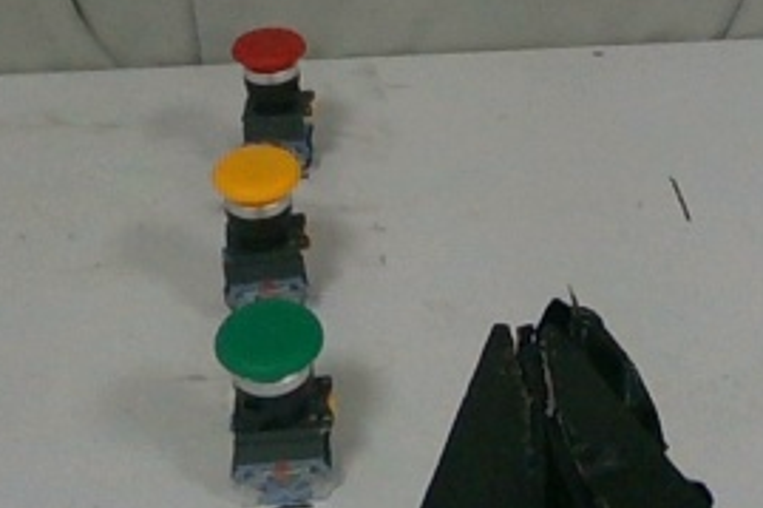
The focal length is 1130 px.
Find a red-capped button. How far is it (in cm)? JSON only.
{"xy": [270, 49], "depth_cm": 57.9}
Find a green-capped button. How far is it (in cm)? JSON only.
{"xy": [270, 336], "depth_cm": 39.9}
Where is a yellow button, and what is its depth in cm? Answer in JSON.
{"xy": [259, 177], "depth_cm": 48.1}
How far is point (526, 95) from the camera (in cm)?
67.3
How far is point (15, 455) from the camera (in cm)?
45.4
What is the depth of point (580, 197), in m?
0.589
